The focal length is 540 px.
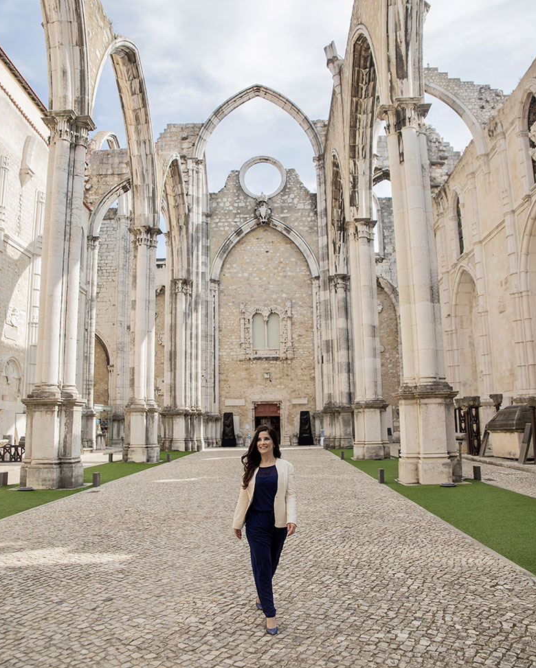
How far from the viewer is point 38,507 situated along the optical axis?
22.7 ft

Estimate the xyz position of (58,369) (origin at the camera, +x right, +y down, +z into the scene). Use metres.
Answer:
(-3.54, 0.60, 9.10)

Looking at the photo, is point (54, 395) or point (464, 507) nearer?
point (464, 507)

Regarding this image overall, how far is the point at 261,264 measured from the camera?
87.3 feet

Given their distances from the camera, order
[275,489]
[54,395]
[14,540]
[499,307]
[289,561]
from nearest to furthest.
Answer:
1. [275,489]
2. [289,561]
3. [14,540]
4. [54,395]
5. [499,307]

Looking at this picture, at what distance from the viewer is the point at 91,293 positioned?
21607 millimetres

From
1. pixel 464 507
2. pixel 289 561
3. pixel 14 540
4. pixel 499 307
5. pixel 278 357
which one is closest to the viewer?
pixel 289 561

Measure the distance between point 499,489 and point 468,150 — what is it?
13.3 meters

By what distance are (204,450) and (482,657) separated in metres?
19.3

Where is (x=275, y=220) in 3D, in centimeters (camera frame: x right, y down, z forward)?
(39, -562, 2652)

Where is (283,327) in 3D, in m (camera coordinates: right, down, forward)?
(0.75, -0.30, 25.98)

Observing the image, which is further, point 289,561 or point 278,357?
point 278,357

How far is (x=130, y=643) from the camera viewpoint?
269 centimetres

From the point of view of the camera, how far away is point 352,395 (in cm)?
2030

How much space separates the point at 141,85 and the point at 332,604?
15.0m

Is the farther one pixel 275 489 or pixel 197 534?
pixel 197 534

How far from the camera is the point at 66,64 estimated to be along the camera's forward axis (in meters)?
9.84

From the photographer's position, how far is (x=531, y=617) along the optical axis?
114 inches

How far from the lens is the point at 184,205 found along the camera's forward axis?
71.3ft

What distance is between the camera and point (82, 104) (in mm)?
9987

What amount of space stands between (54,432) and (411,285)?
6.37 m

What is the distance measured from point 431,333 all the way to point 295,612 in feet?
21.4

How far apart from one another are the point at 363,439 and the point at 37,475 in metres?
8.10
